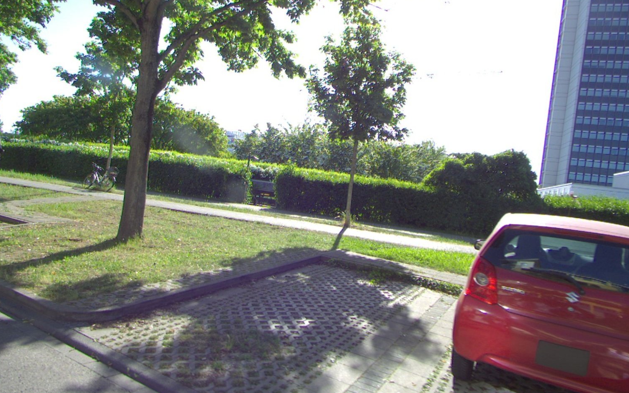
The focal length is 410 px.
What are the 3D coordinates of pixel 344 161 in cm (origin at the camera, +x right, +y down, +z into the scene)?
(236, -269, 3299)

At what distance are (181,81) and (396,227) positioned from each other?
9669 millimetres

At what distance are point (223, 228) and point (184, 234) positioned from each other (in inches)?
60.5

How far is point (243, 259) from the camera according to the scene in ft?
23.1

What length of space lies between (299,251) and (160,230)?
3008mm

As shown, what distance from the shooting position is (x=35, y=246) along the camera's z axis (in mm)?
6400

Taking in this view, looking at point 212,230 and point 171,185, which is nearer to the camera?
point 212,230

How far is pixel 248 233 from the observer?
10014 mm

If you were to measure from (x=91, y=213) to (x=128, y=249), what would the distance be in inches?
180

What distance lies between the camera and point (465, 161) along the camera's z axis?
1687 centimetres

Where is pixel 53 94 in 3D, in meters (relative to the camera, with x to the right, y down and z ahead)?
(-25.62, -9.59, 38.88)

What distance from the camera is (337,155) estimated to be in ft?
113

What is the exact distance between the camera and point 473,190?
15.9m

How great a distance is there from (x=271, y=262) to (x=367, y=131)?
272 inches

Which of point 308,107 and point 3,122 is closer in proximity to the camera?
point 308,107

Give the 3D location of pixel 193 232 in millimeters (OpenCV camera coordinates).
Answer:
(-2712, 778, 9071)

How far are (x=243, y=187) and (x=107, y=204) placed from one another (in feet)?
25.9

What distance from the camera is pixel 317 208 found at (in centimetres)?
1740

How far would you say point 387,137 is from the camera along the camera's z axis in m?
12.3

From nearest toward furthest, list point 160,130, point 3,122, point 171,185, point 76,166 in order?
point 171,185, point 76,166, point 160,130, point 3,122

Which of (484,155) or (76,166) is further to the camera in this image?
(76,166)

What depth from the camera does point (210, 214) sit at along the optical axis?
12.1 metres

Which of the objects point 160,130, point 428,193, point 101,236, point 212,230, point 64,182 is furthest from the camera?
point 160,130
